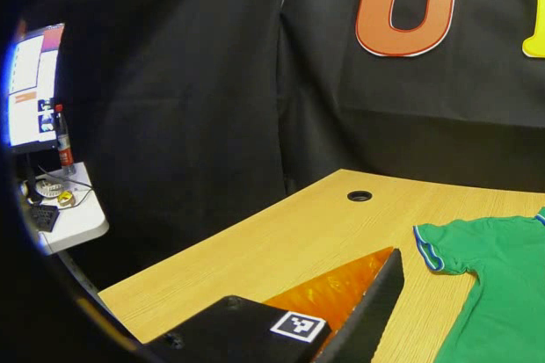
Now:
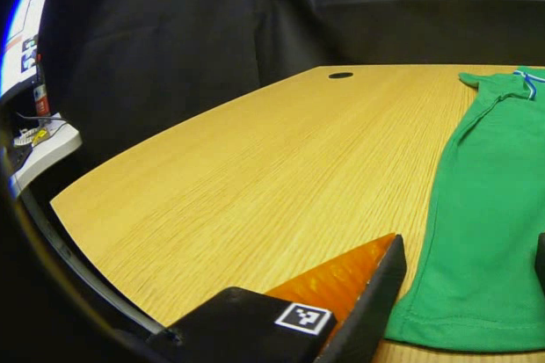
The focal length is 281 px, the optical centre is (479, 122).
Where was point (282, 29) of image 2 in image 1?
[306, 120]
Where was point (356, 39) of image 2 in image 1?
[379, 149]
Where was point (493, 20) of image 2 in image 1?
[522, 149]
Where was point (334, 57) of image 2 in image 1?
[357, 162]
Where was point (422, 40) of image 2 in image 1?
[446, 161]
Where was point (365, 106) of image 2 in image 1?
hidden
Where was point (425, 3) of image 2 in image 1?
[450, 122]
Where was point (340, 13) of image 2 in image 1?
[363, 118]
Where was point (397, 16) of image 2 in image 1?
[421, 132]
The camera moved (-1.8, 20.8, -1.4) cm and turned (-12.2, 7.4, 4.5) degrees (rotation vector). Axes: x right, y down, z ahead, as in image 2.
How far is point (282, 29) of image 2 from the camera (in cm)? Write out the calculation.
In image 1: (306, 120)
Lens distortion: too large to triangulate
Estimated depth ~ 65.0 cm
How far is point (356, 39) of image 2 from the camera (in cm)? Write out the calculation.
In image 1: (379, 149)
Lens distortion: too large to triangulate
Estimated depth ~ 67.2 cm
